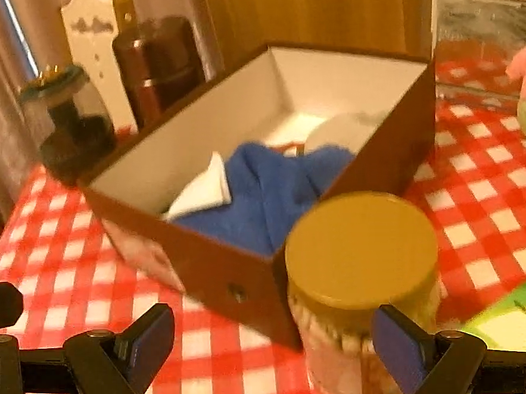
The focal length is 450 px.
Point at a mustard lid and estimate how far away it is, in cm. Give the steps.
Position in the image: (362, 252)
Edges: (286, 262), (436, 262)
Apparent span = 436 − 286 = 150 px
Real span ≈ 8.7 cm
Distance from the camera = focal length × real span ÷ apparent span = 450 × 8.7 ÷ 150 = 26.1 cm
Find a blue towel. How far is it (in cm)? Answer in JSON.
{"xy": [273, 187], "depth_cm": 41.2}
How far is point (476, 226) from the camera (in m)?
0.423
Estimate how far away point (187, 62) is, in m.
0.542
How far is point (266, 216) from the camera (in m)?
0.409
